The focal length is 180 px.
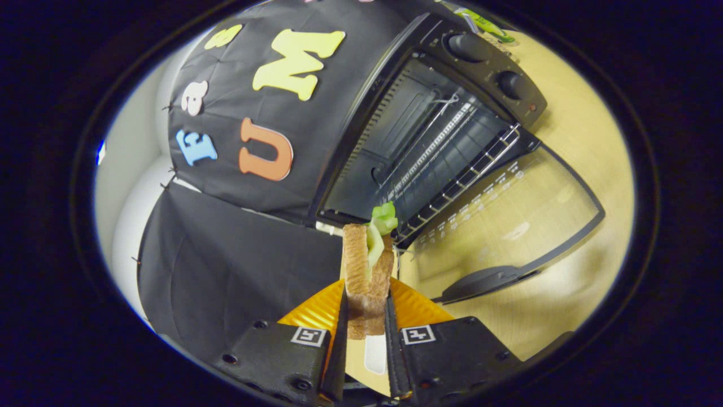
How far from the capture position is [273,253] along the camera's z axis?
0.78m

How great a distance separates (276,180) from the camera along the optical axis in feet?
2.33

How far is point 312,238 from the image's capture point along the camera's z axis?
903 mm

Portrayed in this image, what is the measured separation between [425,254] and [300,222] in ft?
2.42

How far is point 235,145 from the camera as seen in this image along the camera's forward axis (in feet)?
1.96

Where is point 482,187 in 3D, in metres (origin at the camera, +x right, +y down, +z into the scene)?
(0.161, -0.030, 0.214)

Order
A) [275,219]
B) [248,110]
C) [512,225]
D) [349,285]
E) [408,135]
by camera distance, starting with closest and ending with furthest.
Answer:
[349,285], [512,225], [408,135], [248,110], [275,219]

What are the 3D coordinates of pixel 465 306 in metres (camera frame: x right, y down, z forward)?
(0.121, 0.140, 0.165)

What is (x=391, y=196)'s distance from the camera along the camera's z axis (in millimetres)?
350

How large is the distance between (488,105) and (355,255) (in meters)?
0.21

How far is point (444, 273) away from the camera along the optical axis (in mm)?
223

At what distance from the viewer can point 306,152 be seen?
623mm

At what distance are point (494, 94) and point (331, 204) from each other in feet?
0.86

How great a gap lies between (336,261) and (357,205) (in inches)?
26.65

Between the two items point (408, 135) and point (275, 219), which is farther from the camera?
point (275, 219)

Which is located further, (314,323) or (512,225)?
(512,225)

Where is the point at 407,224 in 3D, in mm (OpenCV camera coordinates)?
(66, 33, 287)

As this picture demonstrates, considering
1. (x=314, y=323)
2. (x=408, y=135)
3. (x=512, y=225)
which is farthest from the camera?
(x=408, y=135)

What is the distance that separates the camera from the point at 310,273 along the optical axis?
2.579 ft

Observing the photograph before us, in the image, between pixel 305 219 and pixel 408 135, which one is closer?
pixel 408 135

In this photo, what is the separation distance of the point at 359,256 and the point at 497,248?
16.4cm

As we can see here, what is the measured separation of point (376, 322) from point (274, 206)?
33.56 inches

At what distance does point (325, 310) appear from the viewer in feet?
0.29
